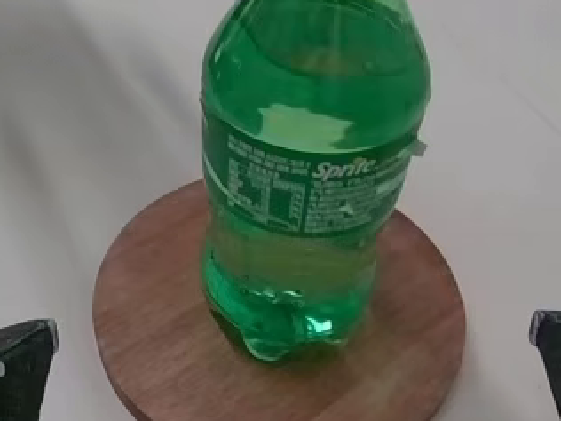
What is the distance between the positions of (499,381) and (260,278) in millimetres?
106

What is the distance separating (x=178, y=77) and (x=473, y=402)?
0.746 ft

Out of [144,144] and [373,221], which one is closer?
[373,221]

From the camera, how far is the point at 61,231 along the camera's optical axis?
29.4 cm

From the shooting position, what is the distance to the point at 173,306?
0.261 meters

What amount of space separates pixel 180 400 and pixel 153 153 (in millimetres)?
140

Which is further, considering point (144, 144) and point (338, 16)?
point (144, 144)

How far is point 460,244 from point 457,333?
5.6 cm

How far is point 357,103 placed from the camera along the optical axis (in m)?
0.177

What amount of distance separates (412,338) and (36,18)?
0.290 meters

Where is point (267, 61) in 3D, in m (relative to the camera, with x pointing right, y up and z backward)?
(-0.004, 0.036, -0.177)

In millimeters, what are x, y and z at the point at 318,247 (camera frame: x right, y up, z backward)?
(11, -11, -206)

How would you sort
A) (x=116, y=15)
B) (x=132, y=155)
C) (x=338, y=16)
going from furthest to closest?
(x=116, y=15) → (x=132, y=155) → (x=338, y=16)

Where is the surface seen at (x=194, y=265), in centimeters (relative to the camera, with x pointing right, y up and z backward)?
(-3.4, -2.2, -27.5)

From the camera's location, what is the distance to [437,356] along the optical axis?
0.258 meters

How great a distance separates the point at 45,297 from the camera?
27.0 cm

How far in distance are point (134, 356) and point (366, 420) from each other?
0.274ft

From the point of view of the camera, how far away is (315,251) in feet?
0.682

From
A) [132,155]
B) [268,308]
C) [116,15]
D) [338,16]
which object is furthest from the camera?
[116,15]

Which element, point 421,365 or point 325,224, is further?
point 421,365

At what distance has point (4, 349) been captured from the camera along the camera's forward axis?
0.081m

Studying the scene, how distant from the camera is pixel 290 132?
178mm

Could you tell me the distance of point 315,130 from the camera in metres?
0.177
